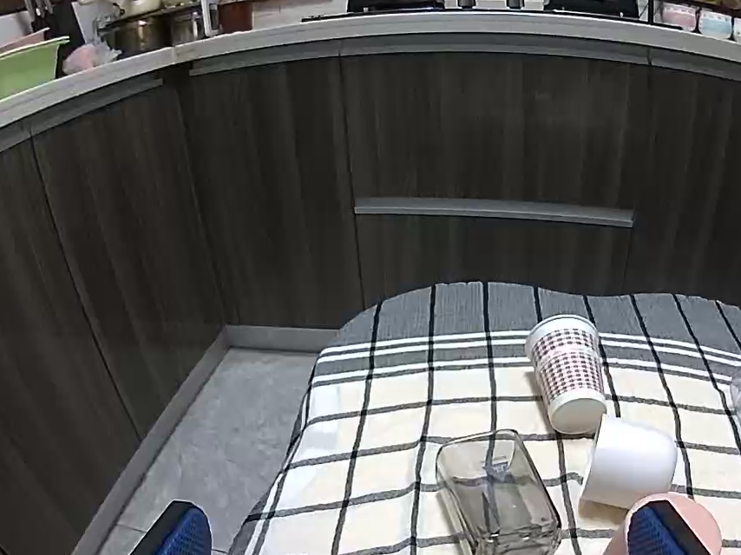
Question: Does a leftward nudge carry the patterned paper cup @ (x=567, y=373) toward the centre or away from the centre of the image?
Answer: Toward the centre.

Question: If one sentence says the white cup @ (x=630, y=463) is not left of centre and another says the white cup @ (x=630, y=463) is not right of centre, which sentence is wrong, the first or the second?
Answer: The second.

